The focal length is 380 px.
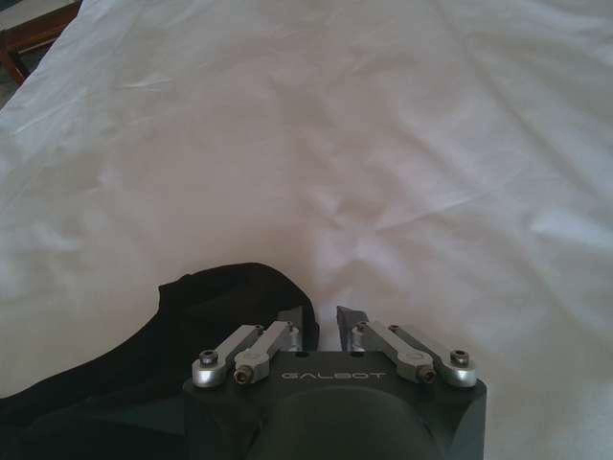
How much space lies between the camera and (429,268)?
0.252 meters

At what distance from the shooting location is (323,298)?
264 mm

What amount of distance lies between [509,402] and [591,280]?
0.091 m

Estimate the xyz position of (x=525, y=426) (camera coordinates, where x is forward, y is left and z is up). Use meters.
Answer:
(0.183, -0.110, -0.096)

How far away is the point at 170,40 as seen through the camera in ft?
1.980

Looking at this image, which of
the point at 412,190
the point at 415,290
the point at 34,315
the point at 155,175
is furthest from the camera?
the point at 155,175

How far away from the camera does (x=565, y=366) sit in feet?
0.635

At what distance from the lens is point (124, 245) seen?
1.160ft

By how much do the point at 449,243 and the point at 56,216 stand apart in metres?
0.398

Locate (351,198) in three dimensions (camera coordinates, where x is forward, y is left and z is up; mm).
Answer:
(307, -40, 27)

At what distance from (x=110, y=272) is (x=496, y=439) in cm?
31.9

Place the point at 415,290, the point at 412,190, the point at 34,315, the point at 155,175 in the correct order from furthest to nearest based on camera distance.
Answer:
the point at 155,175 → the point at 34,315 → the point at 412,190 → the point at 415,290

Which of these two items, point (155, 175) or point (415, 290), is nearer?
point (415, 290)

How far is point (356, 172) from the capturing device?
0.320 metres

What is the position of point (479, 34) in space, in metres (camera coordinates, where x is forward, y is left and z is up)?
(0.370, -0.176, 0.197)

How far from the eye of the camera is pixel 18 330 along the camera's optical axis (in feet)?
1.073

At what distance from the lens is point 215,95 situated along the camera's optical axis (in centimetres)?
45.9

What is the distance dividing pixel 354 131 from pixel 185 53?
0.355 m

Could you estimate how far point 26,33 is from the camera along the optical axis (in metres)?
1.248

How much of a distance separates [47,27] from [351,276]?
146.2cm

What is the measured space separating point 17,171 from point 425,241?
536 millimetres

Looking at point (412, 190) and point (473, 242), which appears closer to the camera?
point (473, 242)

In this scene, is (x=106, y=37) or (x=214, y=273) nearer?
(x=214, y=273)
